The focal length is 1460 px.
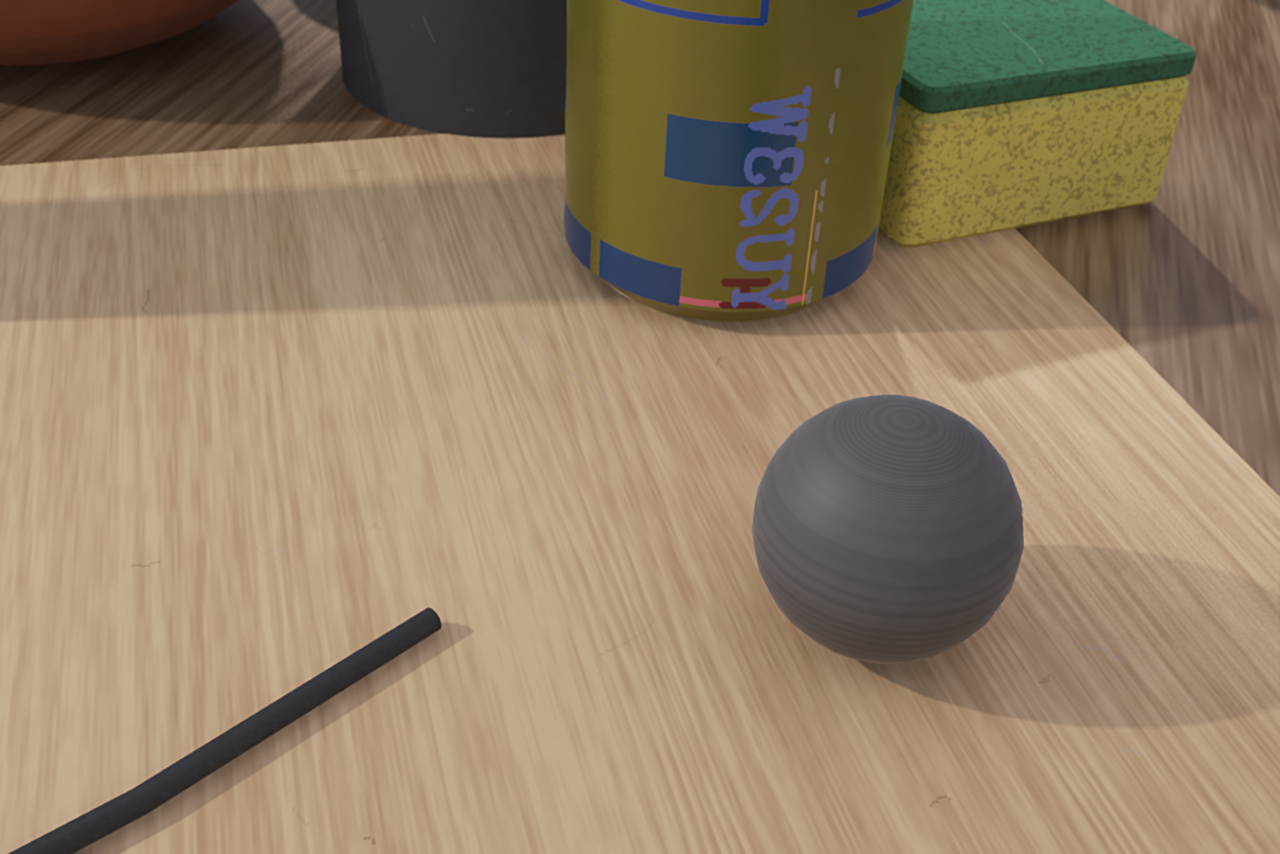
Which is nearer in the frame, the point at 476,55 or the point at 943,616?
the point at 943,616

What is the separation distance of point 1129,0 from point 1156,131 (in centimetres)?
15.8

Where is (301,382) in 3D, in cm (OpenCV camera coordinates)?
(-6.4, -0.8, 27.6)

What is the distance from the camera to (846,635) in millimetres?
206

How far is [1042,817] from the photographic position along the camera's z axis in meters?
0.199

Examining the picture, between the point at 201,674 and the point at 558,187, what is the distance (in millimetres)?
168

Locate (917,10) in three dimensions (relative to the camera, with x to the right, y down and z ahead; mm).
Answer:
(65, -98, 343)

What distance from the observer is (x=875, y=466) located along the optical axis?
7.88 inches

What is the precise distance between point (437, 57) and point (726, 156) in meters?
0.114

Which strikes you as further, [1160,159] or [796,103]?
[1160,159]

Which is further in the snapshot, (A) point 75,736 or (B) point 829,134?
(B) point 829,134

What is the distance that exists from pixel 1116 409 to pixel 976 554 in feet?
0.313

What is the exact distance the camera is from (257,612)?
0.225 metres

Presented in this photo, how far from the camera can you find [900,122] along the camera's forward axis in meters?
0.316

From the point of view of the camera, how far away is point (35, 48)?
36.5 centimetres

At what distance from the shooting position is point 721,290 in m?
0.289

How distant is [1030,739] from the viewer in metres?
0.211
